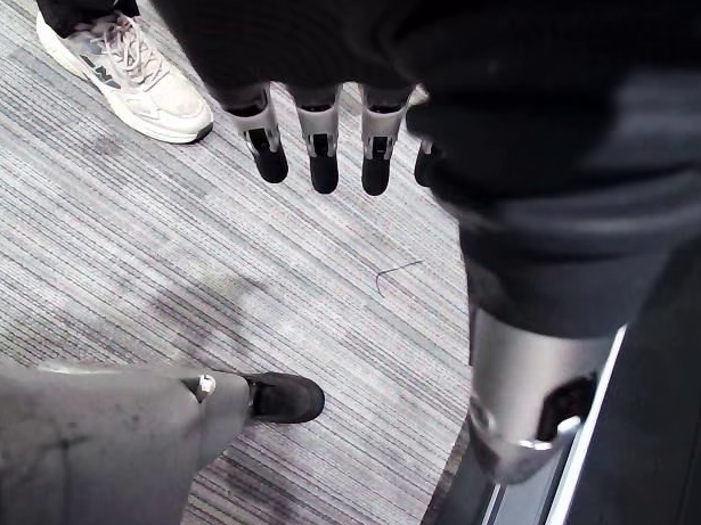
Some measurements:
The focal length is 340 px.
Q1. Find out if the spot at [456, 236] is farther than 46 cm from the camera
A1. yes

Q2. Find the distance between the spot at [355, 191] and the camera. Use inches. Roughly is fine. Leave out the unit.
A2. 25

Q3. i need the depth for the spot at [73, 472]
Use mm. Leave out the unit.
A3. 133

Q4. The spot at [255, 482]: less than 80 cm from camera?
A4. yes

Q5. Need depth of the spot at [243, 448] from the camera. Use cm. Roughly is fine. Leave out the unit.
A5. 49

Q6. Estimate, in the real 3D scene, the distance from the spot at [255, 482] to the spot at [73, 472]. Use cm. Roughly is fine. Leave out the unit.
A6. 42

